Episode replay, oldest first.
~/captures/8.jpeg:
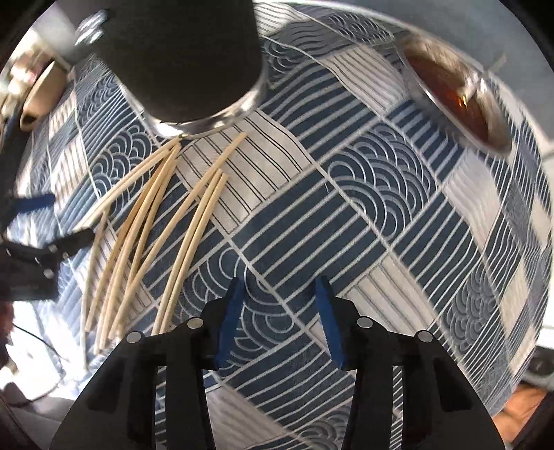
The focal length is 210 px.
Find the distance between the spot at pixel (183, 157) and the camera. 0.115 metres.
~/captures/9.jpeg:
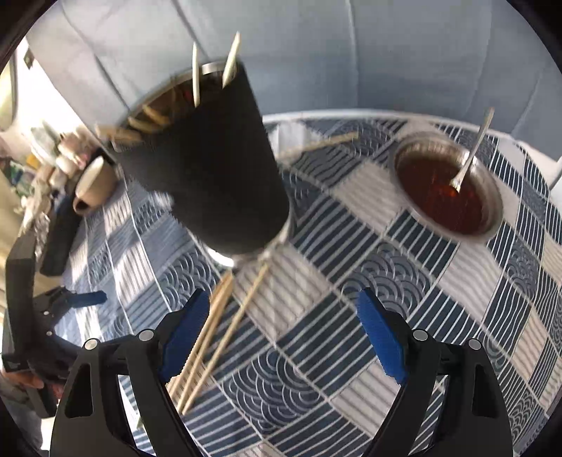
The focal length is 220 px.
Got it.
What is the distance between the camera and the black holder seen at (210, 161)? It's about 0.112 metres away.
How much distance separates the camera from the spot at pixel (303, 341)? Close to 0.173 metres.
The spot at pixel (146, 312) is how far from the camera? The spot at pixel (146, 312) sits about 0.217 metres away.
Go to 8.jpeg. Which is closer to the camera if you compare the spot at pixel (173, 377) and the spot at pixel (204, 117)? The spot at pixel (173, 377) is nearer the lens.
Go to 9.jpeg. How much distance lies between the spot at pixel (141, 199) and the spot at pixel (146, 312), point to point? Roughly 0.198 metres.
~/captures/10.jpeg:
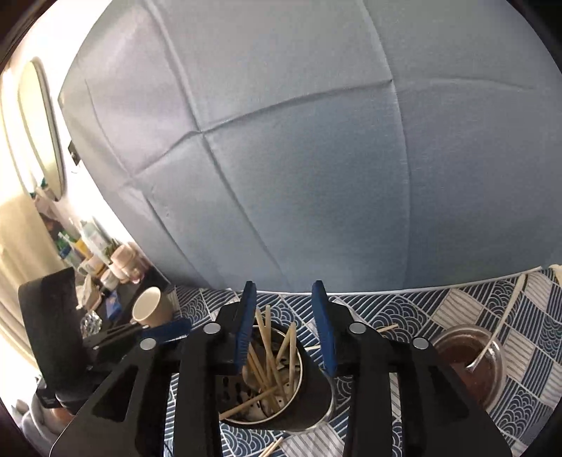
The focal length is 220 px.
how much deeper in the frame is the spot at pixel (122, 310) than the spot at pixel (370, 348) Just about 0.358 metres.
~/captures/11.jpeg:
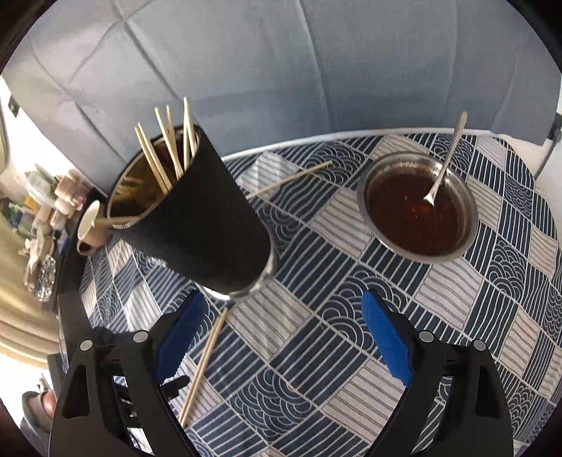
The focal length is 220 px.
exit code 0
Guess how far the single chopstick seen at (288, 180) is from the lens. 0.302 metres from the camera.
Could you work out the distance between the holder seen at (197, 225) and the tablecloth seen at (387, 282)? roughly 0.190 metres
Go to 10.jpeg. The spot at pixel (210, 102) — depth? Approximately 0.192 metres.
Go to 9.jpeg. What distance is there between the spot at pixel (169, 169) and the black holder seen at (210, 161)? The distance is about 0.024 metres.
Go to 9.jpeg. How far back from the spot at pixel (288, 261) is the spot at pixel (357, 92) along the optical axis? The spot at pixel (357, 92) sits 0.041 metres further back.
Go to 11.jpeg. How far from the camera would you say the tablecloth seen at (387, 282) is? The tablecloth seen at (387, 282) sits about 0.205 metres away.
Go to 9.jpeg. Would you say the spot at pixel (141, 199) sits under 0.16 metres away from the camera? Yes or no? no
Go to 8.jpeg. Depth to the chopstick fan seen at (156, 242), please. It's roughly 0.110 metres from the lens.
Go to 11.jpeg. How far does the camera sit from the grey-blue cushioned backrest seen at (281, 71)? I'd say 0.220 metres.
